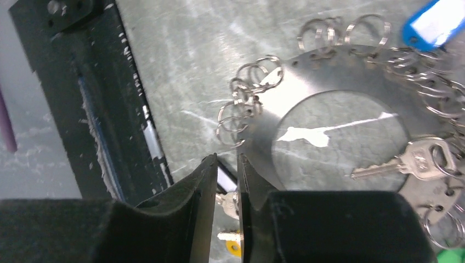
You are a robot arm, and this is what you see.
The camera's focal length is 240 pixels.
In the camera image, with column numbers increasing rightward, does the bare key at (414, 163) have a larger or smaller column number than the gripper?
Larger.

Suppose the image is cut down the middle and the two halves trade places. Would the blue-tagged key at (435, 24) then sit in the left-hand half?
Yes.

To remove the bare key at (414, 163) from the shot by discarding one half, right or left, which half goes?
Right.

